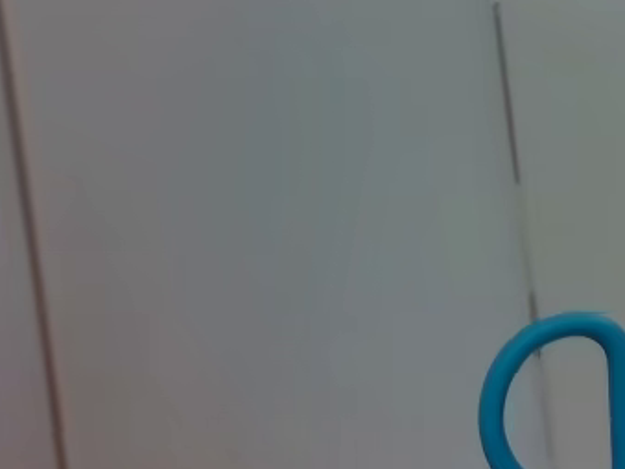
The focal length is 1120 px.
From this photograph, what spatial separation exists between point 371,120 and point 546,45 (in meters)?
0.176

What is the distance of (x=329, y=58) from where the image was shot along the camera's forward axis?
0.579 meters

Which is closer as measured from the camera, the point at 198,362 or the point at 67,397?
the point at 67,397

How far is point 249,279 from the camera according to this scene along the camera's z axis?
0.518 m

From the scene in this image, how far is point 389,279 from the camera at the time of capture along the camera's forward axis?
61.3 cm

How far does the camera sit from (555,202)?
2.401ft

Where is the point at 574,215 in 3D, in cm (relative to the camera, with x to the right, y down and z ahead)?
(17.1, -1.2, 72.6)

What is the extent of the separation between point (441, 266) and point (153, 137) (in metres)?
0.243

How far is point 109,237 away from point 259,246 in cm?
9.1

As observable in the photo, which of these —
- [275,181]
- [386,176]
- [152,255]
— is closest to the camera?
[152,255]

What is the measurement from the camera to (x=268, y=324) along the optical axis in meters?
0.527

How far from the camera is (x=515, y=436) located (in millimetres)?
723

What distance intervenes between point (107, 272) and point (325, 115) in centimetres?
16.9

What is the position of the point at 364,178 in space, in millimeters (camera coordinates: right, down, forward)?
(27, -30, 598)

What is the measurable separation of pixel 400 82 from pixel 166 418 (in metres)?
0.253

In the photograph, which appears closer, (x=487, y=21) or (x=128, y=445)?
(x=128, y=445)

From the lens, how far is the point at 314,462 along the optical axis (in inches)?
21.67

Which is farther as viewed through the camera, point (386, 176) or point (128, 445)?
point (386, 176)

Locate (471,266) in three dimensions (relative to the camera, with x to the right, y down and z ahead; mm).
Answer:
(97, 20, 687)

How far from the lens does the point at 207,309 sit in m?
0.494

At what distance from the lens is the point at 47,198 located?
0.426m

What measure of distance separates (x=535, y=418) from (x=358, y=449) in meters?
0.210

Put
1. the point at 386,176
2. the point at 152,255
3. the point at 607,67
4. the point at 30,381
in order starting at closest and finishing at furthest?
1. the point at 30,381
2. the point at 152,255
3. the point at 386,176
4. the point at 607,67
